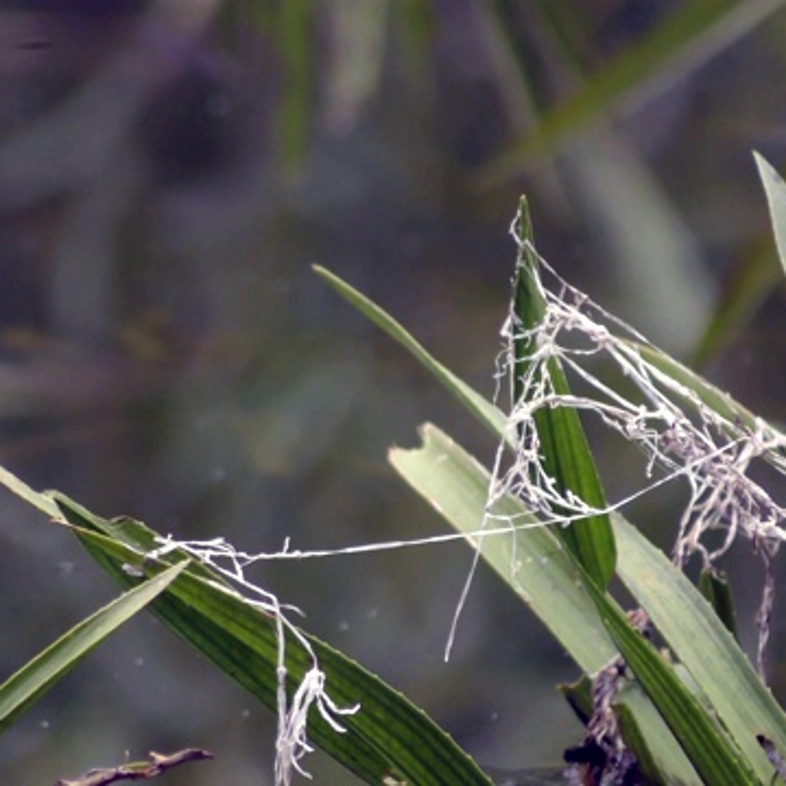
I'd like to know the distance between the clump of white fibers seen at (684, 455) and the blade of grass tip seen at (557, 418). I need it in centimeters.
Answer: 4 centimetres
